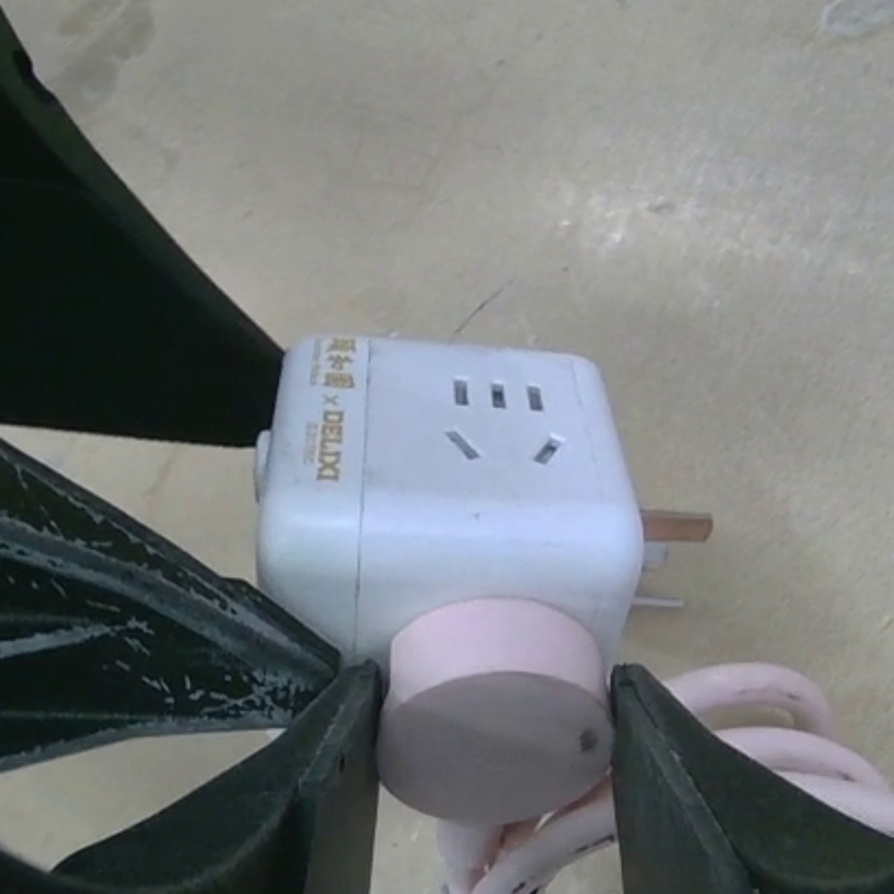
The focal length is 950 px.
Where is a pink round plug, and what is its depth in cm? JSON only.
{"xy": [496, 731], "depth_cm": 13.5}
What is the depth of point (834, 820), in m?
0.09
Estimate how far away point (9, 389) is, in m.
0.17
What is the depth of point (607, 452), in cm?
15.3
